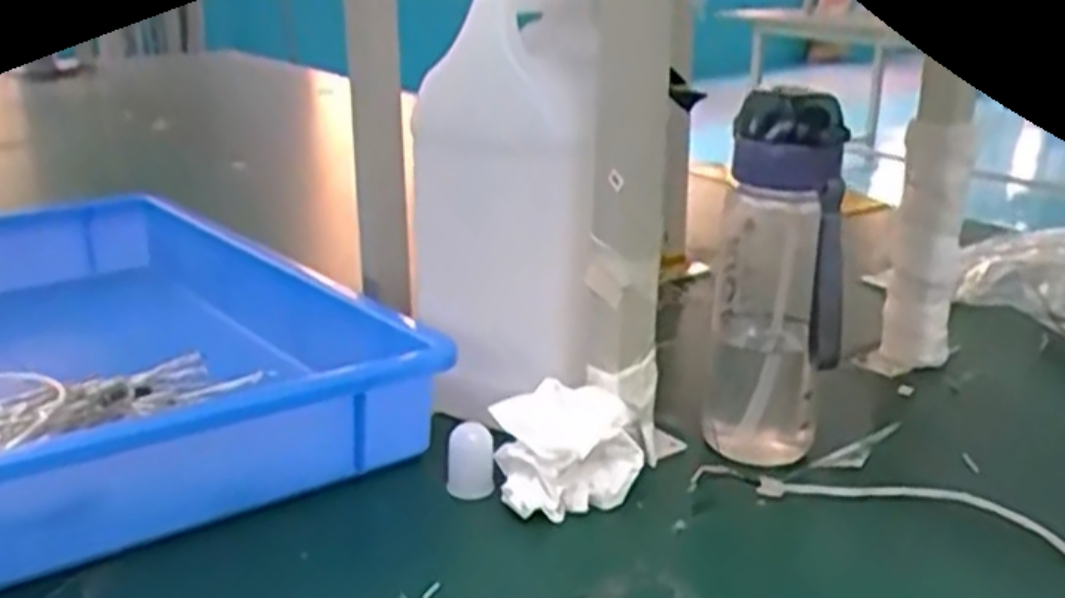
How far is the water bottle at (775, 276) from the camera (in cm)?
65.5
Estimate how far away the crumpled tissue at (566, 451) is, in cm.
61.4
